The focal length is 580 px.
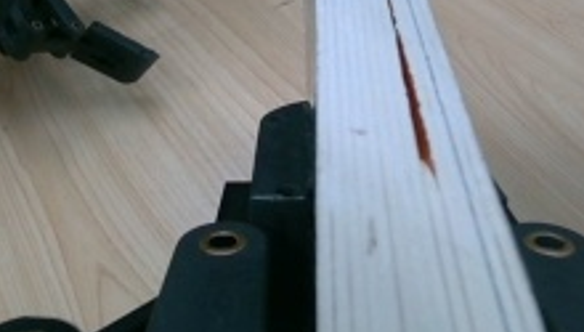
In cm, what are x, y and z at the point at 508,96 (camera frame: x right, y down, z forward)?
(11.4, -3.7, 29.9)

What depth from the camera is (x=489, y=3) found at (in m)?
0.350

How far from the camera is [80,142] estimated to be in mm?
303

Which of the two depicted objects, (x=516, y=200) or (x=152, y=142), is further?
(x=152, y=142)

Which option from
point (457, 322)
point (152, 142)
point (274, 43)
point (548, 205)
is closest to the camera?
point (457, 322)

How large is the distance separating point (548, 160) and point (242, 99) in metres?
0.158

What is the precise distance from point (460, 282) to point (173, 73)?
289 millimetres

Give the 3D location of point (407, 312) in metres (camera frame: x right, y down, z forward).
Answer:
(0.012, 0.015, 0.061)

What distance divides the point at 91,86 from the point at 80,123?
0.029 meters

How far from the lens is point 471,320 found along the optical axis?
0.060 metres

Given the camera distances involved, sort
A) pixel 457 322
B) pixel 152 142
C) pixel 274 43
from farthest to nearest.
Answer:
pixel 274 43
pixel 152 142
pixel 457 322

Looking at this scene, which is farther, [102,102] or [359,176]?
[102,102]

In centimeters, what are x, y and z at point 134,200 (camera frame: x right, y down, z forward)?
(-7.5, 1.6, 27.6)

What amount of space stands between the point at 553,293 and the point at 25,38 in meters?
0.249

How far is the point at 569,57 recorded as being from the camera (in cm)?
31.4

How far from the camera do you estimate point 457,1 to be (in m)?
0.354

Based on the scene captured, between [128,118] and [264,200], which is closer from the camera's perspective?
[264,200]

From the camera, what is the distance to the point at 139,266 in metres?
0.254

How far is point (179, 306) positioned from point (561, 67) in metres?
0.299

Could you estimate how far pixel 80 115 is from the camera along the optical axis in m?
0.316

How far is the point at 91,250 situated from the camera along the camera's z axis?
26.0 centimetres

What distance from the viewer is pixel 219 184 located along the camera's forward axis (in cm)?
27.8
